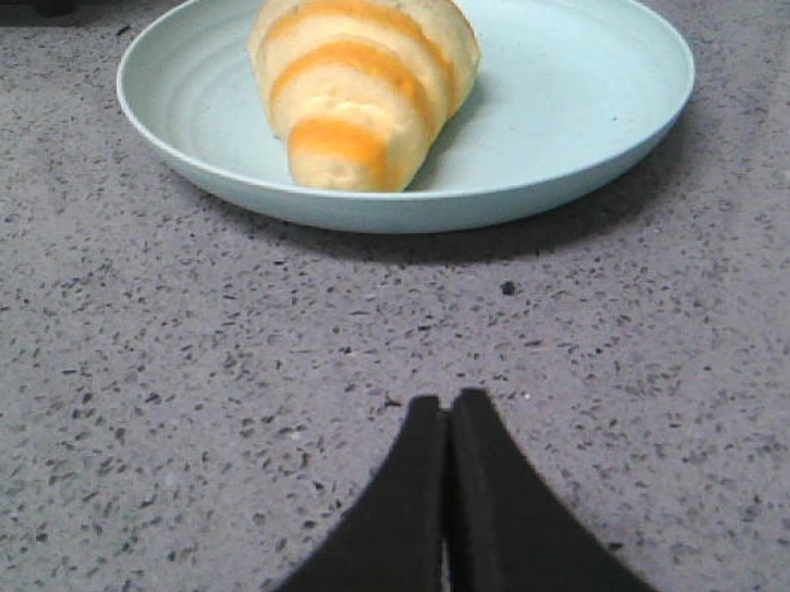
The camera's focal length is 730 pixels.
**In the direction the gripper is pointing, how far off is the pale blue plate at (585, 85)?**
19.7 cm.

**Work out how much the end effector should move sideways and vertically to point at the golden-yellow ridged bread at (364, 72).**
2.7 cm to the left, 4.3 cm up.

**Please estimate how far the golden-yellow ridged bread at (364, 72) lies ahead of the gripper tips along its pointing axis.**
12.8 cm.

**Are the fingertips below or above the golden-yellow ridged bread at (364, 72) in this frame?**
Below.

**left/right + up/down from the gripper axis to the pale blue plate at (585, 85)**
5.4 cm to the right, 2.9 cm up.

